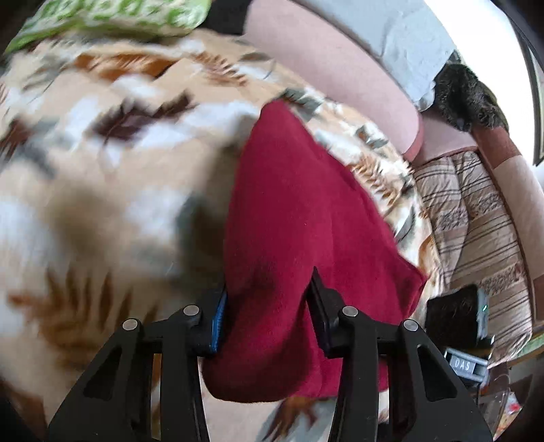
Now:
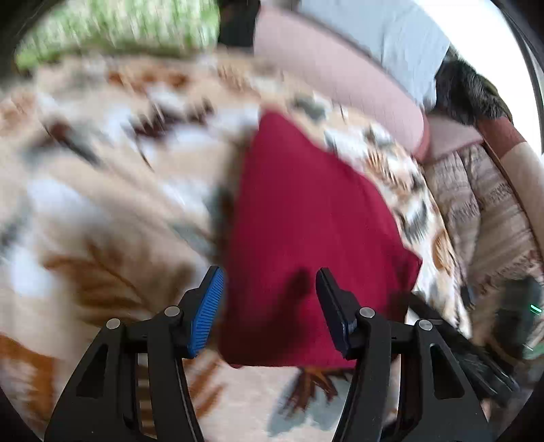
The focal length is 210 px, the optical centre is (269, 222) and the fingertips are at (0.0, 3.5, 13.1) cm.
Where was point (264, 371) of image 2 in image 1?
[246, 406]
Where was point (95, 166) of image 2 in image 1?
[49, 175]
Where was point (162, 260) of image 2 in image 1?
[132, 293]
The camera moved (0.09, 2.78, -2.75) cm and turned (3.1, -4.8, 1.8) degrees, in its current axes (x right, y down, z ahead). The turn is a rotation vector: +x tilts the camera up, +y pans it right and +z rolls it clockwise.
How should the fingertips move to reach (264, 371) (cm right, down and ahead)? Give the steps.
In image 1: (246, 406)
Lens distortion: too large to triangulate
Depth ~ 13.6 cm
Right of the camera ~ -0.4 cm
Down from the camera ~ 11.8 cm
From the fingertips = (right, down, depth) - fingertips = (-0.4, 11.8, 13.6) - (0.0, 3.5, 13.1) = (-0.4, 8.3, 0.5) cm
Between the fingers? no
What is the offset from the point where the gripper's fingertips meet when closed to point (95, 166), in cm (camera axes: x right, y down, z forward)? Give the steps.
In image 1: (49, 175)
Lens distortion: too large to triangulate
Depth ~ 13.8 cm
Right of the camera ~ -16.0 cm
Down from the camera ~ -5.1 cm
From the fingertips = (right, down, depth) - fingertips = (-16.0, -5.1, 13.8) - (0.0, 3.5, 13.1) = (-16.0, -8.6, 0.7) cm
Between the fingers? no
